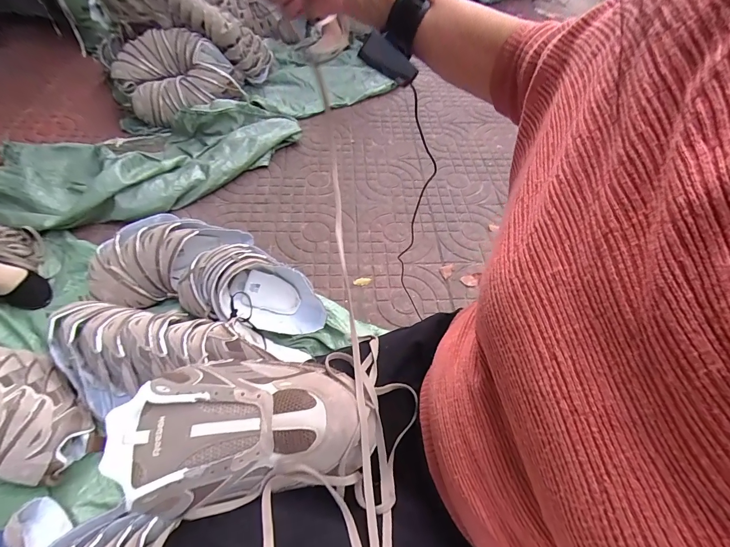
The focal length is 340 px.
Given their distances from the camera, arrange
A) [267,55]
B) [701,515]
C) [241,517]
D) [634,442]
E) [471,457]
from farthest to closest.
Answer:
[267,55], [241,517], [471,457], [634,442], [701,515]

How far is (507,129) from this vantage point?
139.9 cm

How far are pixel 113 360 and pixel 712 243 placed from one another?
79.9 centimetres

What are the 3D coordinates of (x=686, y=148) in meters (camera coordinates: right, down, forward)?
(0.143, -0.056, 0.152)

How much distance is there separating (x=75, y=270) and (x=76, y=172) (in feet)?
1.205

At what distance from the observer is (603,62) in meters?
0.222

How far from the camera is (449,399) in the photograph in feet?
0.973

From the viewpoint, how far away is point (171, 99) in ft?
3.658

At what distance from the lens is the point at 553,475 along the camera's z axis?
0.188 m

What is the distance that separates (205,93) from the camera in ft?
3.772

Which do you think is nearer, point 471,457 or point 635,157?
point 635,157

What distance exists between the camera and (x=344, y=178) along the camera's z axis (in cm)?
121.3

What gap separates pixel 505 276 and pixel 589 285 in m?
0.054

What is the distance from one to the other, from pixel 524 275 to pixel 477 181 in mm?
1103

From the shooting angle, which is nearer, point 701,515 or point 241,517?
point 701,515

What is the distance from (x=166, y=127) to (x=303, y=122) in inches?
18.88

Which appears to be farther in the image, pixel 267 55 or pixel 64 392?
pixel 267 55

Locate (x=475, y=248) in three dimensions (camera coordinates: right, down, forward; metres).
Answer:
(0.336, -0.075, 1.044)

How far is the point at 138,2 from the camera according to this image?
97.7 centimetres

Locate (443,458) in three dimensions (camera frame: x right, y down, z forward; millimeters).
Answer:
(67, 158, 293)

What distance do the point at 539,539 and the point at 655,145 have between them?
0.824 feet

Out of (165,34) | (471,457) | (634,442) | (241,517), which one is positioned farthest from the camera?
(165,34)

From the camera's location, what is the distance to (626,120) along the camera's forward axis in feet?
0.615
